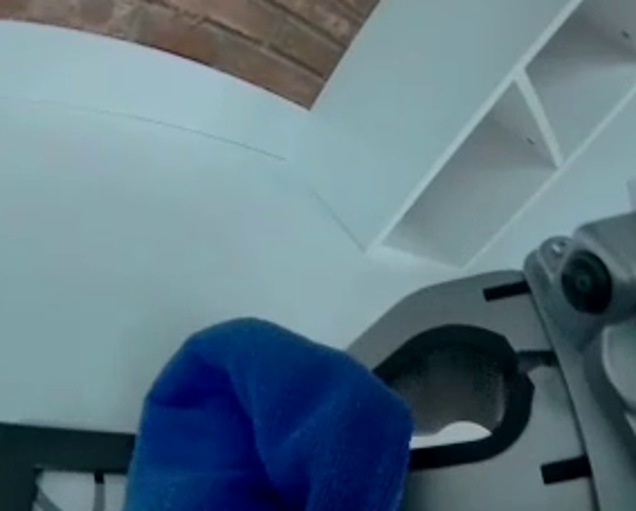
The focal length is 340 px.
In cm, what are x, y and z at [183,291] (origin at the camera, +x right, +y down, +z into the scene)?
(-8.1, 1.9, 19.7)

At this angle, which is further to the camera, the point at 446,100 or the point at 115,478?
the point at 446,100

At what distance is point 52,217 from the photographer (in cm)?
18.8

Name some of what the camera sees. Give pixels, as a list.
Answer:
- blue cloth [266,462]

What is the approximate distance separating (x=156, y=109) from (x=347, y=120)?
232mm

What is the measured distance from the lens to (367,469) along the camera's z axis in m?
0.07

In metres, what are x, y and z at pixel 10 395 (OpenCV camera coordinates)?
(-0.119, 0.044, 0.095)

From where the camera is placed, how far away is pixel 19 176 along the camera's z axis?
0.667ft

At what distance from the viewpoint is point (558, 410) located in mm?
79

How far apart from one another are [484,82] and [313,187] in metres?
0.24

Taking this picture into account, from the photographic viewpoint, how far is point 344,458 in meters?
0.07

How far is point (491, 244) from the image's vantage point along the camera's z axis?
57.2cm

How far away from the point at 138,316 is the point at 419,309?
13.7cm

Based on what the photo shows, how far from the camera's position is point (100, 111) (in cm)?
35.7

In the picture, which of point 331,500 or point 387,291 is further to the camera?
point 387,291

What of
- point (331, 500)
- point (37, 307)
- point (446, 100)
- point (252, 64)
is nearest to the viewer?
point (331, 500)

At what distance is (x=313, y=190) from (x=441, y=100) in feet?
0.64

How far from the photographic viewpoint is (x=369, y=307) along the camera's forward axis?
0.31 m
